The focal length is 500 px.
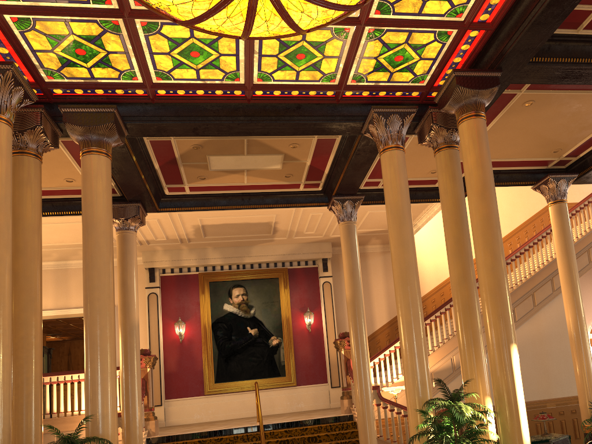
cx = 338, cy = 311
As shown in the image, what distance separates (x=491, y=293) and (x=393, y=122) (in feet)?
9.24

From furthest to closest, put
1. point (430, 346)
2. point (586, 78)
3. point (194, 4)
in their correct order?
point (430, 346) > point (586, 78) > point (194, 4)

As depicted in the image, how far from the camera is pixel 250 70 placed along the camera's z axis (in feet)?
20.5

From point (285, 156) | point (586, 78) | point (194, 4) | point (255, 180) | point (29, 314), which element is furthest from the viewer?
point (255, 180)

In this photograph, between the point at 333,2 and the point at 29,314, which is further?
the point at 29,314

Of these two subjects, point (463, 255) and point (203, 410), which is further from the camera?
point (203, 410)

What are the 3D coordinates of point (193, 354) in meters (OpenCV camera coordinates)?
(-3.93, 1.20, 13.95)

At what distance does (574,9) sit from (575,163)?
5036 mm

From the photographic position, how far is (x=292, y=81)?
6635 mm

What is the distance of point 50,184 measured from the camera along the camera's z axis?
891 cm

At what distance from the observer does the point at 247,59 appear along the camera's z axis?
19.8ft

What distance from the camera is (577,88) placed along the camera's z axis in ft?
24.8

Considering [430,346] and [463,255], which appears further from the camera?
[430,346]

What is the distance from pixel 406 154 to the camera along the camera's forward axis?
30.2ft

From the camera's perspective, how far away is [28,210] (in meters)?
6.06

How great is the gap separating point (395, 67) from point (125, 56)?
3.30 meters

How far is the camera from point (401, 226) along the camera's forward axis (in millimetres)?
6850

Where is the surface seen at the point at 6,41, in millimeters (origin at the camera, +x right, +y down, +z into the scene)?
(-3582, -2904, 5401)

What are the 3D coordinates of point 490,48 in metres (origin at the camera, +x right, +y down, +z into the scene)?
(1.89, -3.29, 6.27)

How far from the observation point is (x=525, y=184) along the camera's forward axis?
1058 centimetres

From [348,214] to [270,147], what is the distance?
7.67ft

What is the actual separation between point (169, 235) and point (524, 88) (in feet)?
28.9

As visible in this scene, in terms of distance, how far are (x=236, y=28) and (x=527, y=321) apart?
9460 mm
